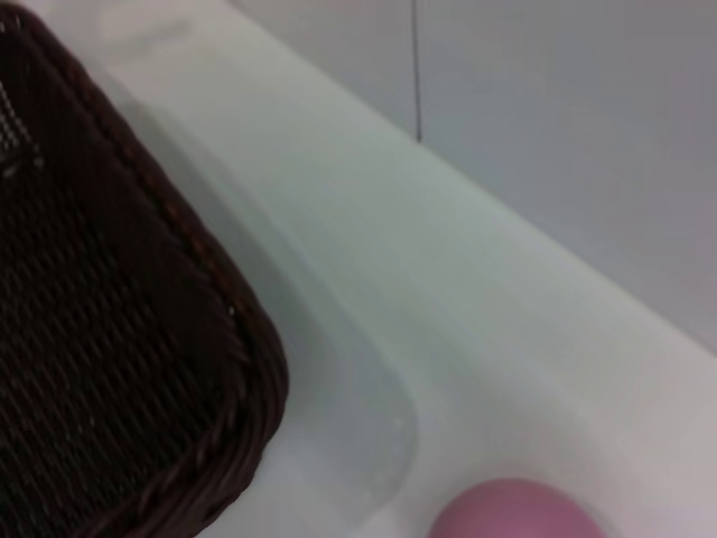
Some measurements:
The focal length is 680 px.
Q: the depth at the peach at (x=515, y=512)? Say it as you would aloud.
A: two hundred seventy millimetres
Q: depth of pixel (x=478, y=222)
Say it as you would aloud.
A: three hundred fifty-six millimetres
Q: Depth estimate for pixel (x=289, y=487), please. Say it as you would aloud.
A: two hundred eighty-eight millimetres
